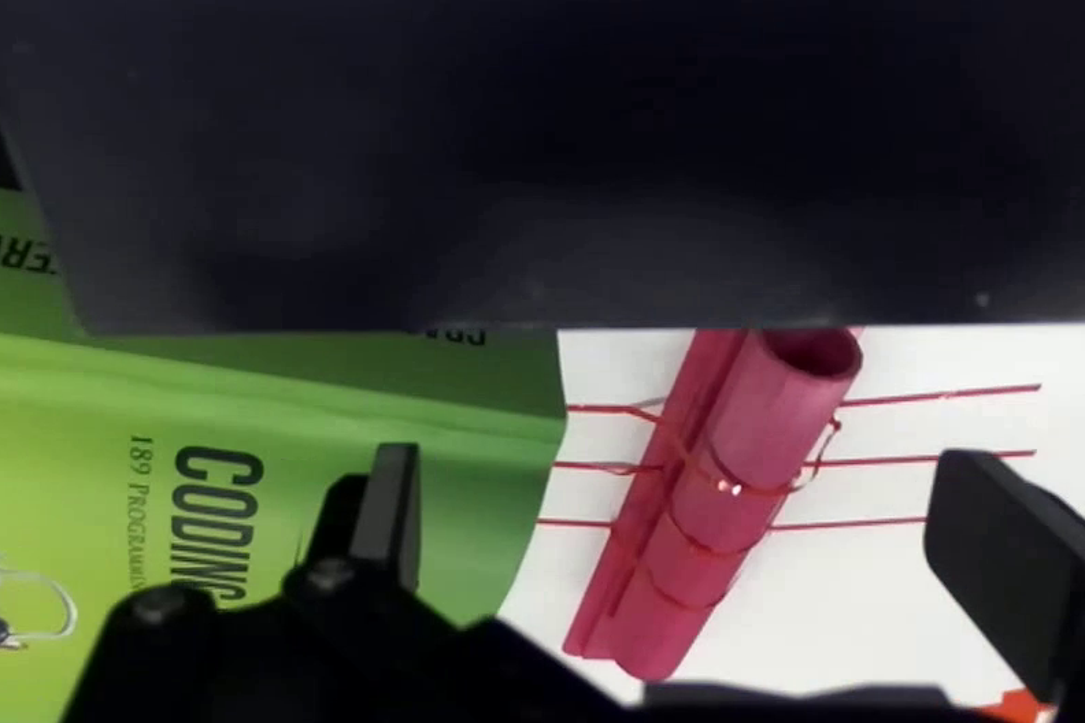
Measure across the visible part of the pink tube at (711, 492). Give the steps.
Real span ≈ 4.1 cm
Edges: (642, 460), (771, 521)
Span in the image = √((771 - 642)² + (521 - 460)²) = 143 px
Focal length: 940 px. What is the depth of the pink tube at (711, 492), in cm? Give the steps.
Distance = focal length × real span / span in the image = 940 × 4.1 / 143 = 27.0 cm
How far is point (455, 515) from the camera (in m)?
0.204
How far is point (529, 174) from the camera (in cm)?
10.0
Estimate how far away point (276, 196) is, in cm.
10.0
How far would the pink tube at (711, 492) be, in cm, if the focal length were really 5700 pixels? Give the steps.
Distance = focal length × real span / span in the image = 5700 × 4.1 / 143 = 163.4 cm
